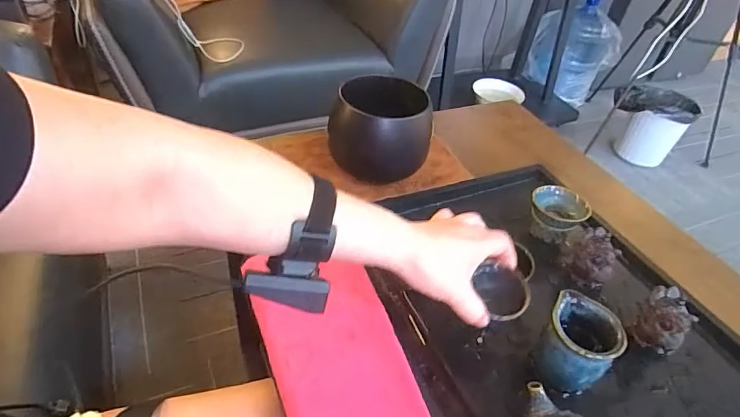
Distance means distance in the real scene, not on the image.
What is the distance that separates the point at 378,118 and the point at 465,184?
0.198 m

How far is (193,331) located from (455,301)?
820 mm

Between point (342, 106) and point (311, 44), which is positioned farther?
point (311, 44)

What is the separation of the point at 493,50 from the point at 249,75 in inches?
49.88

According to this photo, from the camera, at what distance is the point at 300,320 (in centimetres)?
49.6

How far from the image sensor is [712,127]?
1940mm

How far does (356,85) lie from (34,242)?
0.478 metres

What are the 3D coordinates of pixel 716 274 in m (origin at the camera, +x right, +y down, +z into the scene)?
(0.464, 0.087, 0.614)

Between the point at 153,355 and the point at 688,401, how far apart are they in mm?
948

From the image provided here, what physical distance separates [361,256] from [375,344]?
13.3 centimetres

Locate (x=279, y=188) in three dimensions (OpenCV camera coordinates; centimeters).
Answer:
(-6.6, -1.4, 33.3)

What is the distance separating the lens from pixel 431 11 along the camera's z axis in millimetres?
1437

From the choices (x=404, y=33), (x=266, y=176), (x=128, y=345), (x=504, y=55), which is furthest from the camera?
(x=504, y=55)

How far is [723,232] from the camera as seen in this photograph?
147.5 cm

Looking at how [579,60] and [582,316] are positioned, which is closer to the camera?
[582,316]

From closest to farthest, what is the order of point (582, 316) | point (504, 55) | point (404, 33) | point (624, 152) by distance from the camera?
1. point (582, 316)
2. point (404, 33)
3. point (624, 152)
4. point (504, 55)

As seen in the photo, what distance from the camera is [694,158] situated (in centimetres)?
177.3

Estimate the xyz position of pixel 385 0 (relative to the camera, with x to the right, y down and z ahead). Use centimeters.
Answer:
(5.2, -68.6, 151.6)

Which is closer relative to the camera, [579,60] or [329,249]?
[329,249]

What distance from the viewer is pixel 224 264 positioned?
1200mm

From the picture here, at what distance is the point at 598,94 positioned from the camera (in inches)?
82.89

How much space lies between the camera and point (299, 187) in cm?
34.3

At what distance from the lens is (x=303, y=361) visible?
1.508 ft
